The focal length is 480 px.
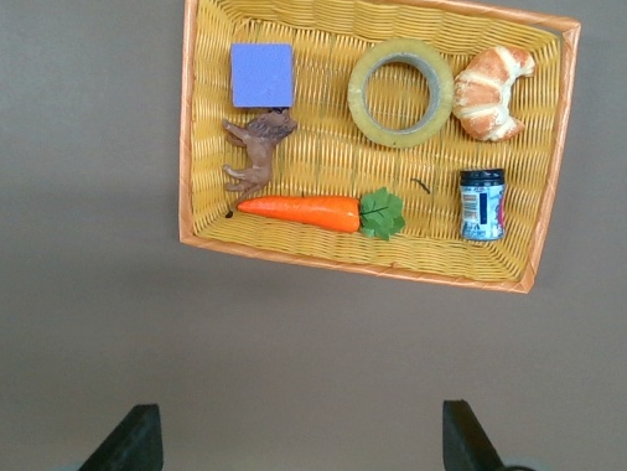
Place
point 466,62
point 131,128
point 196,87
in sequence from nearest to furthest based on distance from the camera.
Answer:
1. point 196,87
2. point 466,62
3. point 131,128

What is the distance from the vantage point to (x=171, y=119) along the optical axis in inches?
21.94

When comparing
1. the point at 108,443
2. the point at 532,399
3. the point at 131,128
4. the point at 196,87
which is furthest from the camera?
the point at 532,399

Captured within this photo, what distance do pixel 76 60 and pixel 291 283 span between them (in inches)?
13.96

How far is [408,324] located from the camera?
1.929 ft

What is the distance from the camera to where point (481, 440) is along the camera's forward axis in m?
0.12

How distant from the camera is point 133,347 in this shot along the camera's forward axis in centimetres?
61.4

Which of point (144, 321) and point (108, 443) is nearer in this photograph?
point (108, 443)

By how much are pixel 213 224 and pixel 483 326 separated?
0.35 metres

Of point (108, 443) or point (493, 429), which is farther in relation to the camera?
point (493, 429)

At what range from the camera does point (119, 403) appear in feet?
2.07

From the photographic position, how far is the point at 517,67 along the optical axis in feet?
1.58

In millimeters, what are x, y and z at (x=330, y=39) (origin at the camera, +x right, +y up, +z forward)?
(19, 216, 525)

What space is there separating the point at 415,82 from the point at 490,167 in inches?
5.08

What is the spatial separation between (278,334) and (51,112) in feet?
1.22

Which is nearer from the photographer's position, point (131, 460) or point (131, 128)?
point (131, 460)

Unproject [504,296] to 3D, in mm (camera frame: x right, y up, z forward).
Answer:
(234, -75, 575)

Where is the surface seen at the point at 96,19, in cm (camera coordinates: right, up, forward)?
(-24.2, 24.1, 54.1)

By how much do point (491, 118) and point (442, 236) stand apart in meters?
0.15

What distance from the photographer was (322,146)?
1.811 feet

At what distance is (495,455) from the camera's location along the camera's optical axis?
115mm

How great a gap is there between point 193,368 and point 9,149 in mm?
342

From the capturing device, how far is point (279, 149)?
555mm
